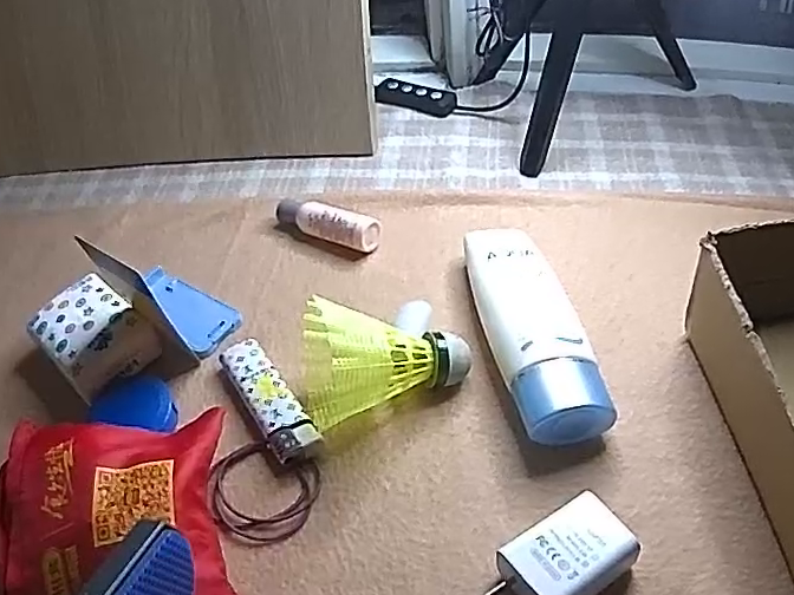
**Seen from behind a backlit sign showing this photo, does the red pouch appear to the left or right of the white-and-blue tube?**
right

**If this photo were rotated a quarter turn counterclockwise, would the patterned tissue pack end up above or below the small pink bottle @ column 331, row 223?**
below

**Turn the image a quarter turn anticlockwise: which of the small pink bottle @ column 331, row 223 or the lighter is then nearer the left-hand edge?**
the small pink bottle

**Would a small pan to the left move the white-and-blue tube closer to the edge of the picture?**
yes

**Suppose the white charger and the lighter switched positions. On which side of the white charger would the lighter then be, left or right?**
right

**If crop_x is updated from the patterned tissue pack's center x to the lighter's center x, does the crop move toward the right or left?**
right

